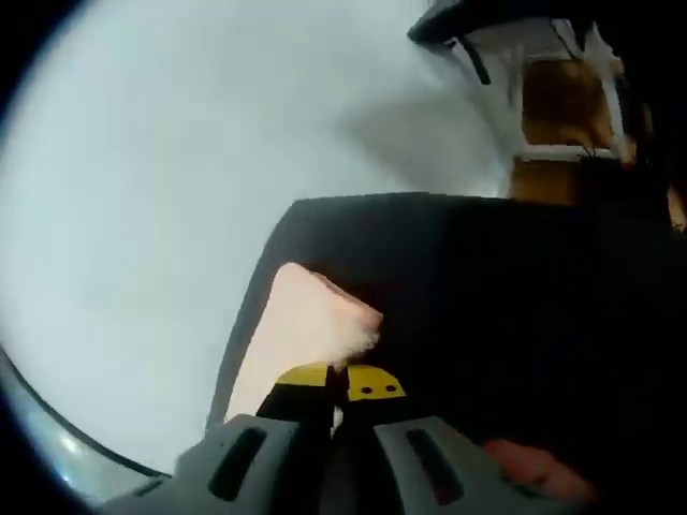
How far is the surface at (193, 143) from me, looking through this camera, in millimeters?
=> 329 millimeters
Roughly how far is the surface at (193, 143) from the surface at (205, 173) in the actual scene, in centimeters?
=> 7.0 centimeters
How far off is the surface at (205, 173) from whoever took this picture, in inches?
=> 14.2 inches
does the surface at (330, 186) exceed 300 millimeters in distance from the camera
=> yep
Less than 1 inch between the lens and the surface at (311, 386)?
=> nope
